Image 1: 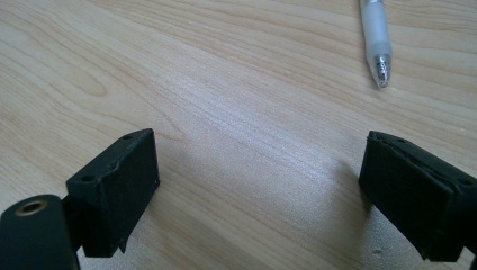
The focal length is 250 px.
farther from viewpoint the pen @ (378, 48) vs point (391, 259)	pen @ (378, 48)
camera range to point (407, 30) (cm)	14.0
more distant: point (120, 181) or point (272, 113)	point (272, 113)
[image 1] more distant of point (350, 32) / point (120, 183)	point (350, 32)
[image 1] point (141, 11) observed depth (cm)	14.6
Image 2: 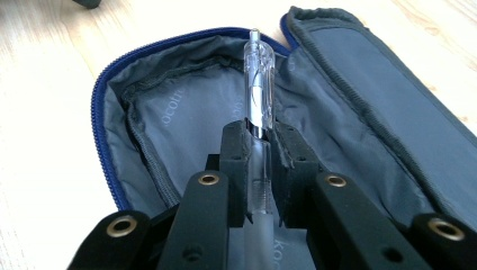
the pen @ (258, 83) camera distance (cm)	10.3
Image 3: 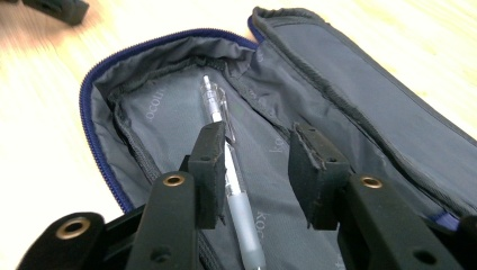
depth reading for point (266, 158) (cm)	16.2
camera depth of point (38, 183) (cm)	15.0
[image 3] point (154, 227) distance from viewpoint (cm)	5.4
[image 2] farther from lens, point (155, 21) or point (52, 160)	point (155, 21)
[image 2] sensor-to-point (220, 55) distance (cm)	17.3
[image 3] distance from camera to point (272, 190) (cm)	15.1
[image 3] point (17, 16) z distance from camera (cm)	21.4
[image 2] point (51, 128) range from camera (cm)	15.3
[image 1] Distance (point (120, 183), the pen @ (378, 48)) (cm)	12.9
